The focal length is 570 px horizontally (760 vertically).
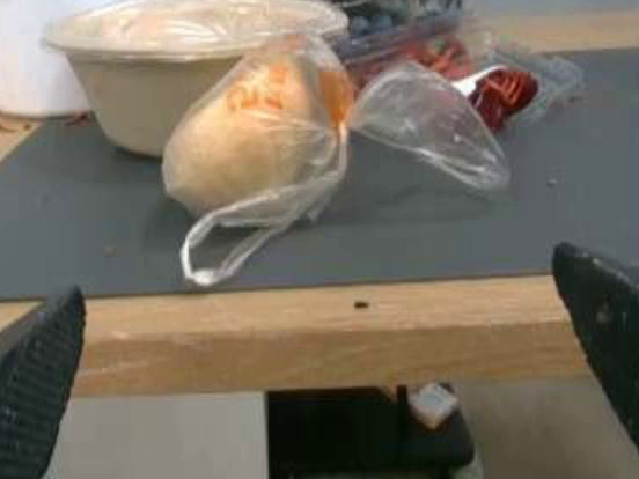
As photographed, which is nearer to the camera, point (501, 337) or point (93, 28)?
point (501, 337)

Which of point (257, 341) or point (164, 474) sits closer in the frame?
point (257, 341)

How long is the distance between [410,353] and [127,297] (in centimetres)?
12.3

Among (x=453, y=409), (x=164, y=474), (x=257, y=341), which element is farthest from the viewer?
(x=453, y=409)

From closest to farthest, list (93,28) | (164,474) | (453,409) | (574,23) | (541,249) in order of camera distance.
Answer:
(541,249), (93,28), (574,23), (164,474), (453,409)

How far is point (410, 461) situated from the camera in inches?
47.89

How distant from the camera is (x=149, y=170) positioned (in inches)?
14.49

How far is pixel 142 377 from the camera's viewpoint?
22.8 centimetres

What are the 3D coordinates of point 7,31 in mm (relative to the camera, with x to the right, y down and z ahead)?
(-255, -127, 436)

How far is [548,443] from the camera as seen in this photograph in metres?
1.355

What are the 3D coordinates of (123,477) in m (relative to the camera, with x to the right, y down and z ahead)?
(-0.394, 0.358, 1.097)

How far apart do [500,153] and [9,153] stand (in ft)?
1.117

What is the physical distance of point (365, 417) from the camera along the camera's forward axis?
4.294 ft

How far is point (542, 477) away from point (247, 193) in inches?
47.13

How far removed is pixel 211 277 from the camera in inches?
9.76

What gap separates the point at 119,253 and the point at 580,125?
32.9cm

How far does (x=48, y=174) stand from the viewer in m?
0.369

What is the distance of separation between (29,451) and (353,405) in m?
1.282

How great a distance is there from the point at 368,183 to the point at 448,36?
21.1 centimetres

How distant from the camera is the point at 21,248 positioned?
28.1cm

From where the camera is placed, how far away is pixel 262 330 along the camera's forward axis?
22.7 cm

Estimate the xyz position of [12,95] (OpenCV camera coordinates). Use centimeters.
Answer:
(-26.6, -9.3, 46.3)

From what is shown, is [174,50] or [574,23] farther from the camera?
[574,23]
